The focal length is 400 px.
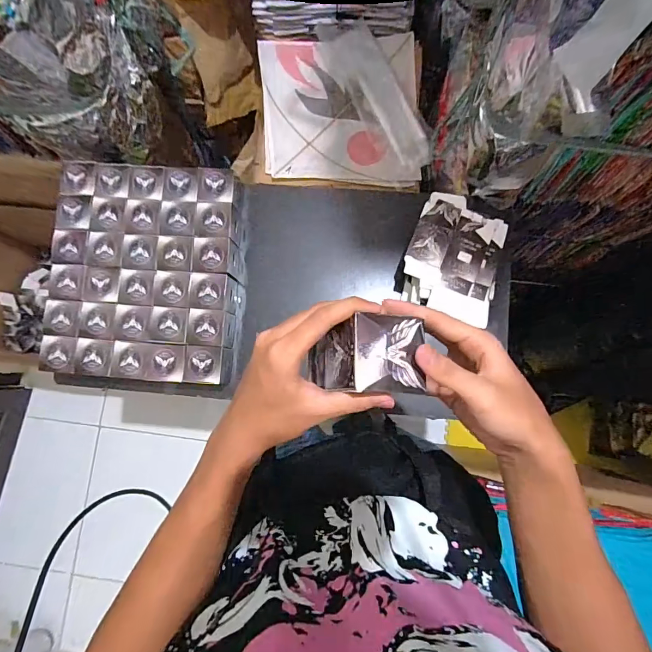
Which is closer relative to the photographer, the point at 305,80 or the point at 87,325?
the point at 87,325

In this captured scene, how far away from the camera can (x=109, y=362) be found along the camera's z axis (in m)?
0.652

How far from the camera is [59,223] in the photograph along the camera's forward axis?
68.0 centimetres

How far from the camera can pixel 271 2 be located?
0.919m

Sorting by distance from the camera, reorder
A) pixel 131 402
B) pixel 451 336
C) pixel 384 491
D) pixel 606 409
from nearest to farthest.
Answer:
pixel 451 336 < pixel 384 491 < pixel 606 409 < pixel 131 402

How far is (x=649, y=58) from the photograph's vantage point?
1.388ft

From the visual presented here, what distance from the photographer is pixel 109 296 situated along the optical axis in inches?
26.36

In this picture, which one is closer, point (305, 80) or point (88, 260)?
point (88, 260)

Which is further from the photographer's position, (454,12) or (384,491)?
(454,12)

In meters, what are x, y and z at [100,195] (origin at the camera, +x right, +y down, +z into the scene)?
(-0.382, -0.220, 0.685)

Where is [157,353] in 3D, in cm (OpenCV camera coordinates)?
(-27.3, 4.5, 65.5)

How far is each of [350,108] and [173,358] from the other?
65.0cm

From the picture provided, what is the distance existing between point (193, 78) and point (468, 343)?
110.7 cm

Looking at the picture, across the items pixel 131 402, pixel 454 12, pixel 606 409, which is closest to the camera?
pixel 454 12

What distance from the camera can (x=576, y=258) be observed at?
1.025 m

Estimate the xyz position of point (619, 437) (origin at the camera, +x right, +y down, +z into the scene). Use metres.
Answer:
(0.881, 0.335, 1.214)

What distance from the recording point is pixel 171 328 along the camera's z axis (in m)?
0.661

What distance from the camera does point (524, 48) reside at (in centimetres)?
51.0

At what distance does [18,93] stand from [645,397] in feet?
4.972

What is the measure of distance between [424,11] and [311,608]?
118.4cm

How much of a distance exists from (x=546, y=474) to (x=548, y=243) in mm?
790

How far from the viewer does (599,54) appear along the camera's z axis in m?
0.367

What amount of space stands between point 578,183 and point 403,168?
331mm
